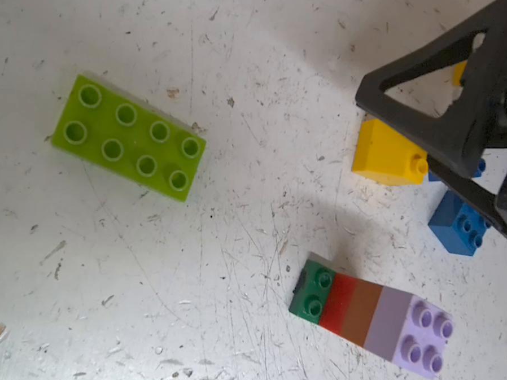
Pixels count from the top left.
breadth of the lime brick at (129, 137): 3.1cm
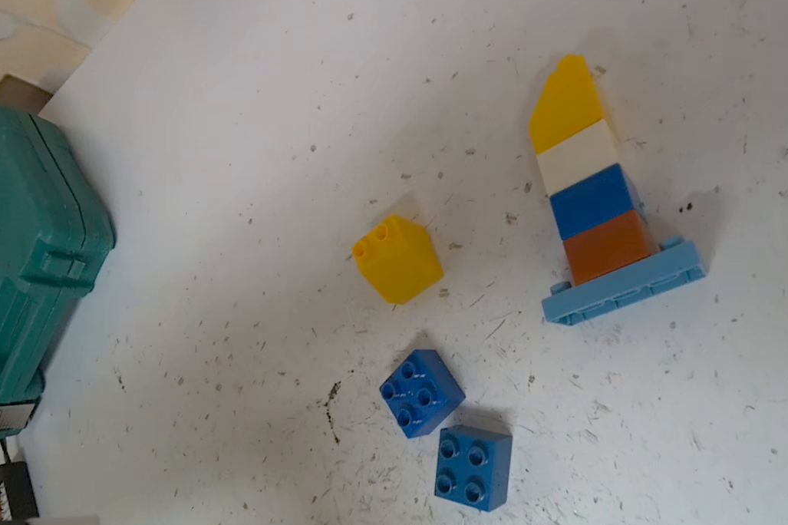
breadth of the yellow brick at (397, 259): 4.0cm
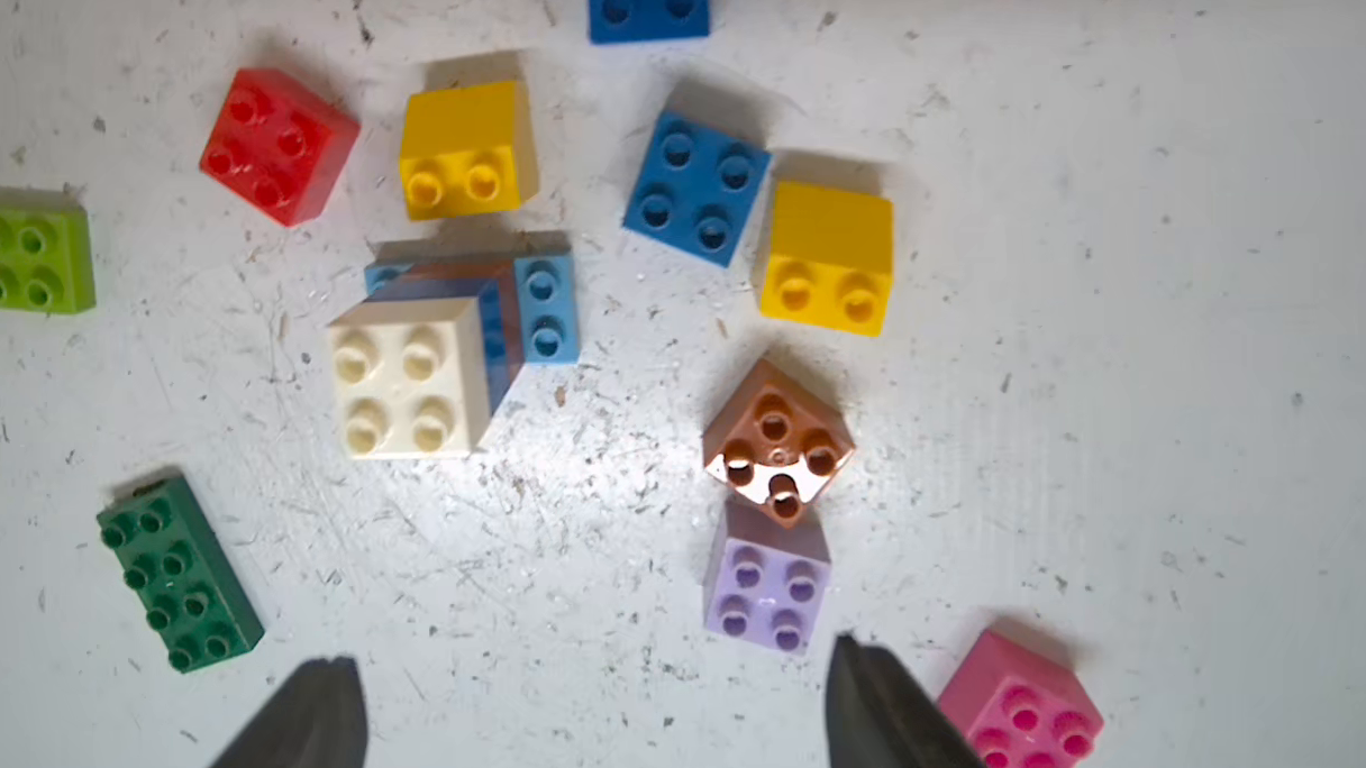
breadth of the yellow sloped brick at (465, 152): 3.5cm
